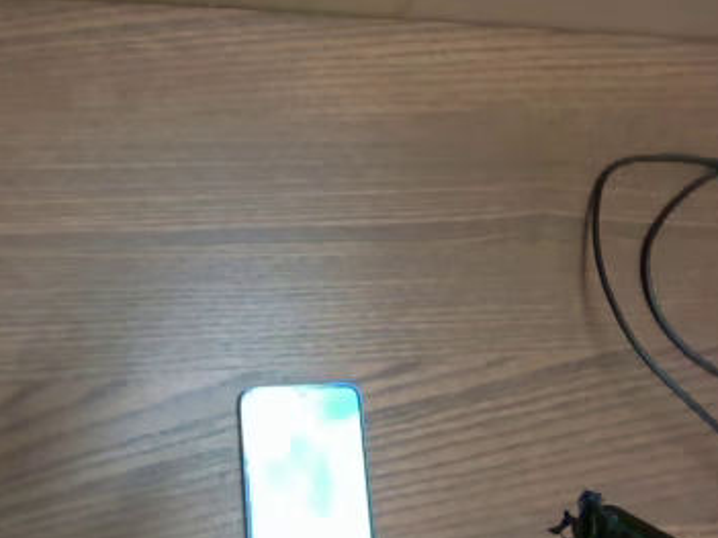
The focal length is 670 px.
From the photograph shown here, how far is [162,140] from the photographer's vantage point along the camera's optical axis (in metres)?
0.420

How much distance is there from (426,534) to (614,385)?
17.3cm

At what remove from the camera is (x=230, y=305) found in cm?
40.7

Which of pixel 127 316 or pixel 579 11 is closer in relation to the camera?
pixel 127 316

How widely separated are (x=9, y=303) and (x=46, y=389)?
55 millimetres

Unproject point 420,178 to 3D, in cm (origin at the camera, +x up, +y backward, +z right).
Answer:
(6.2, -47.7, 4.0)

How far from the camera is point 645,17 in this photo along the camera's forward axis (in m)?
0.562

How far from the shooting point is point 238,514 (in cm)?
37.6

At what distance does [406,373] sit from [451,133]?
17.8cm

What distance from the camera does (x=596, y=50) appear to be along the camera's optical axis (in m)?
0.562

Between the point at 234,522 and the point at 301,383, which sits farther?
the point at 301,383

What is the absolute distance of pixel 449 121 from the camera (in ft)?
1.633

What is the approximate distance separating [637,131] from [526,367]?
0.217 metres

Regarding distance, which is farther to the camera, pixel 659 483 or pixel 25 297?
pixel 659 483

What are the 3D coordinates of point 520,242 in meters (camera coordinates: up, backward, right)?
(0.018, -0.491, 0.111)

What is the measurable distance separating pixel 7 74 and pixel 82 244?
0.399 feet

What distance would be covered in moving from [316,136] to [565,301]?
0.209 meters

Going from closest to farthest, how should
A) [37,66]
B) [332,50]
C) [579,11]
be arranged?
[37,66]
[332,50]
[579,11]

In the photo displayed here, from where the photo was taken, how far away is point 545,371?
470mm

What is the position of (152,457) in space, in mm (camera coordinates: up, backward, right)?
(-109, -367, -119)

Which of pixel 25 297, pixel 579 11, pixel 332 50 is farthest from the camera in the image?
pixel 579 11

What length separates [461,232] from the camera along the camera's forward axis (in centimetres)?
47.7

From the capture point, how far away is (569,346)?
48.2cm
